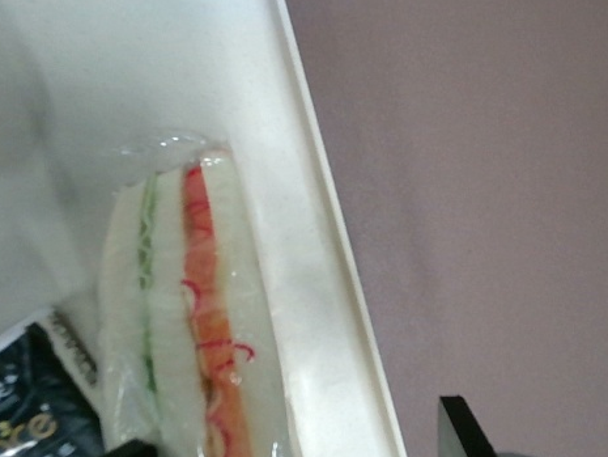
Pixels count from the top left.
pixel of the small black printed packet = column 0, row 427
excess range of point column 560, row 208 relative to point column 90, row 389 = 4 centimeters
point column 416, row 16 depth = 21 centimeters
